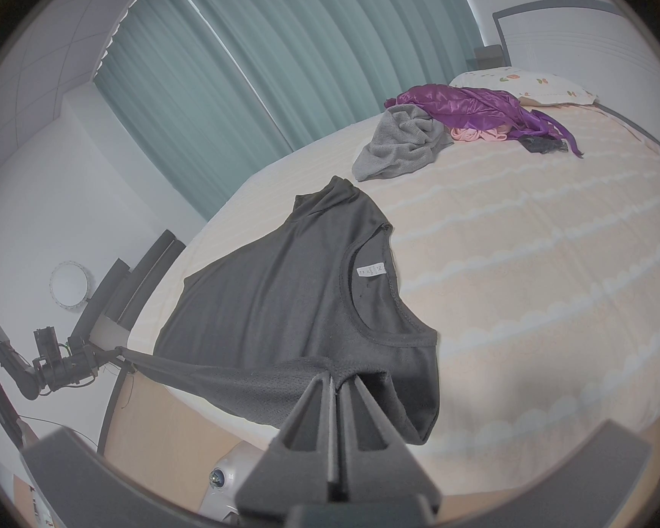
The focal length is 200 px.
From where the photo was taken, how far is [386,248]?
250 millimetres

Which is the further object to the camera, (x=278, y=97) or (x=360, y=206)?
(x=278, y=97)

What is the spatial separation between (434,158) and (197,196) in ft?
8.779

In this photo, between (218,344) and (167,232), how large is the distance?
246.5 cm

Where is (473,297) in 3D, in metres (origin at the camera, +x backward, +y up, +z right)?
(-0.159, -0.030, 0.136)

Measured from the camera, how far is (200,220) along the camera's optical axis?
2335 millimetres

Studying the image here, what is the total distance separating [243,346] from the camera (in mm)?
251

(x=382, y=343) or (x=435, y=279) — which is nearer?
(x=382, y=343)

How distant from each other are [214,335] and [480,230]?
42.8 centimetres

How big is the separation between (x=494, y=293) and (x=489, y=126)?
425 mm

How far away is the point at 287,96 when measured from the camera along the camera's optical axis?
4.053 ft

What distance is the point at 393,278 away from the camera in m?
0.213

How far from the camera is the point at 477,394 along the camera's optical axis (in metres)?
0.107

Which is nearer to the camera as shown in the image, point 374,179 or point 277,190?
point 374,179

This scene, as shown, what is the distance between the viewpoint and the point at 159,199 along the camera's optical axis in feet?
6.142

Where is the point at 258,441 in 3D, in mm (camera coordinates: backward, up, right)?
(-167, -202, -83)

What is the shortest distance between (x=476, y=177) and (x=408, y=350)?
29.7 centimetres

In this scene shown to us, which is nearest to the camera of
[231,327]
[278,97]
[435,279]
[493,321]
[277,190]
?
[493,321]

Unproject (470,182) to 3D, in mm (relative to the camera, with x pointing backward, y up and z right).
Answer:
(-260, 132, 224)

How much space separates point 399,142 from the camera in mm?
348

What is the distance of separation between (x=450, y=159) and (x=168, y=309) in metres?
0.858

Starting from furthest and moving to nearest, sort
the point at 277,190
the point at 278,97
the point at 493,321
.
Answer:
the point at 278,97 → the point at 277,190 → the point at 493,321

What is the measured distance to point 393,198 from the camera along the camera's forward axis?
0.322m
